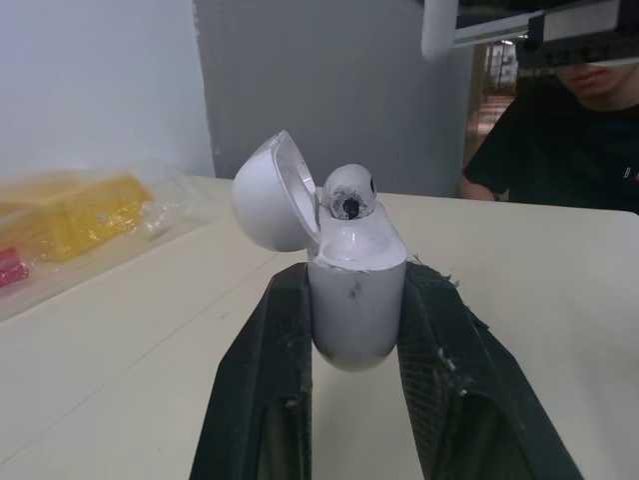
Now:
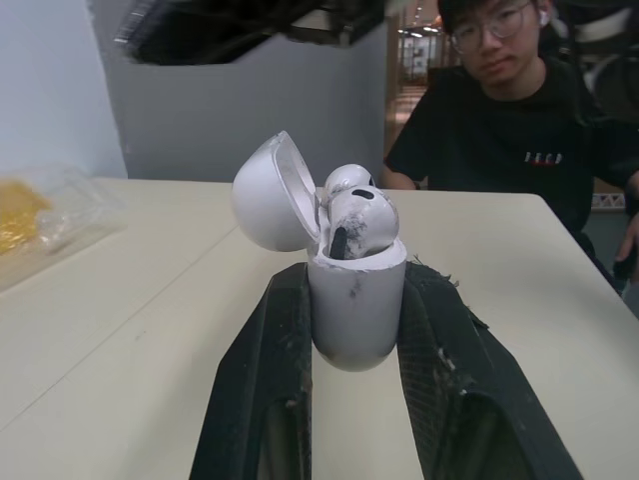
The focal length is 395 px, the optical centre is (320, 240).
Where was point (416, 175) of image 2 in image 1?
[497, 187]
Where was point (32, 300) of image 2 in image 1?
[137, 276]
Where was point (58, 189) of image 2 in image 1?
[161, 183]
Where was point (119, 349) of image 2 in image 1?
[208, 324]
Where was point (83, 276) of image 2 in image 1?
[178, 260]
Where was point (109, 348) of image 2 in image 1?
[199, 322]
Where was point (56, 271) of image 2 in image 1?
[156, 253]
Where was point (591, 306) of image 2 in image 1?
out of view
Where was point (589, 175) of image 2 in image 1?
out of view
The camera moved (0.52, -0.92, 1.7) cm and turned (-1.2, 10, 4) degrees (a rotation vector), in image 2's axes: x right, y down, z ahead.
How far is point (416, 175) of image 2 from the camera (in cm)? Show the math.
Same point in image 1: (497, 187)
Lens distortion: small
Without the rotation = (497, 187) rotated by (1.2, -10, -4) degrees = (416, 173)
Parallax in y = 173 - 175 = -2 px, too small to triangulate
Depth by eye ~ 94.4 cm
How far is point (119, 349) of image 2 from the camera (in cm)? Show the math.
Same point in image 1: (208, 324)
Lens distortion: small
Without the rotation = (208, 324) rotated by (1.2, -10, -4) degrees = (136, 331)
Parallax in y = 331 - 349 = -18 px
Pixels from centre = 331 - 240 = 91 px
Depth = (focal length * move down - pixels from centre * move ahead) / parallax = (395 * (-0.92) - 91 * 1.7) / (-18) = (-363.4 - 154.7) / (-18) = -518.1 / (-18) = 28.8 cm
